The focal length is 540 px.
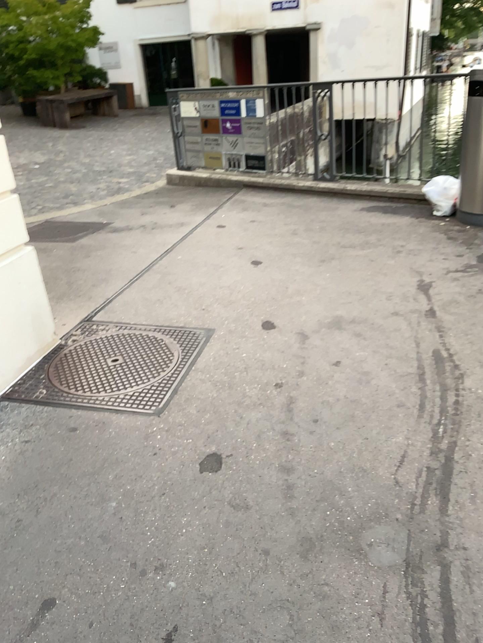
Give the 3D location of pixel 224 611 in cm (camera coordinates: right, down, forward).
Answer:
(-5, 80, 149)

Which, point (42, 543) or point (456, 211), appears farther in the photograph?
point (456, 211)

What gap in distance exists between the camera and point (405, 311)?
3088mm

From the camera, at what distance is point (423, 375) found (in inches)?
97.7

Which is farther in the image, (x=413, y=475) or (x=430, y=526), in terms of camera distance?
(x=413, y=475)

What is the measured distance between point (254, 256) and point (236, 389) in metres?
1.82

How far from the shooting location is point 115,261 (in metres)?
4.24

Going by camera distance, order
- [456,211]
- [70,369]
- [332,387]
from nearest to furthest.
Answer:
[332,387]
[70,369]
[456,211]

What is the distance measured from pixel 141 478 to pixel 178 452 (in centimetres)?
18

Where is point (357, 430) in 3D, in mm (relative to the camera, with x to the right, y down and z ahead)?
(464, 435, 2160)

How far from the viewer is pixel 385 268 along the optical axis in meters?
3.71

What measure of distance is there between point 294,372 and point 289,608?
1.23 metres

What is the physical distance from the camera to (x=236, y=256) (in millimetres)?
4151

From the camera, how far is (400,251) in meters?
4.00

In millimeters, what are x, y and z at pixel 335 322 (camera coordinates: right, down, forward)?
(526, 3, 3038)

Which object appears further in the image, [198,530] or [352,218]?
[352,218]

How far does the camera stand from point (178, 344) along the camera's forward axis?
115 inches

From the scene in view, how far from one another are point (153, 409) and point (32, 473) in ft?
1.82

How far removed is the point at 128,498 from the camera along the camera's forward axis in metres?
1.91

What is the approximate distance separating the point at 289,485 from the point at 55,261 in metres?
3.09

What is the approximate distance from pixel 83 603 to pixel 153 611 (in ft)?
0.69

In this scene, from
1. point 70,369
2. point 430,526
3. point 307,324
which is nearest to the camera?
point 430,526

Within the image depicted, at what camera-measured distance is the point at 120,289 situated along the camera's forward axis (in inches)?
146
